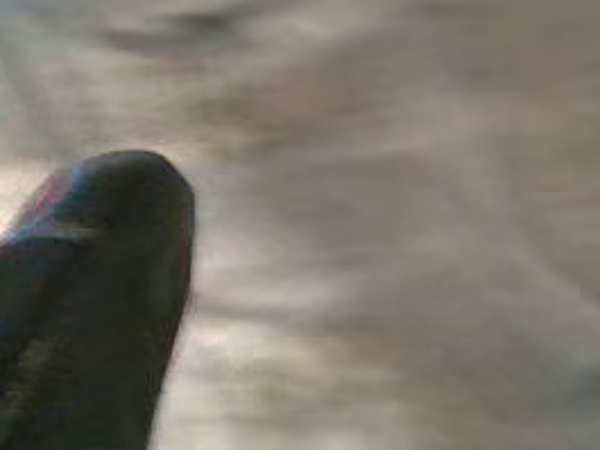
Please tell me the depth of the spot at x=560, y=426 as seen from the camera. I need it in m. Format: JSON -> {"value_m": 0.846}
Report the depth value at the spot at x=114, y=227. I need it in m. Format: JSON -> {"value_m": 0.080}
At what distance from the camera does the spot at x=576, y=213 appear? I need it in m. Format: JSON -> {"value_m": 0.850}
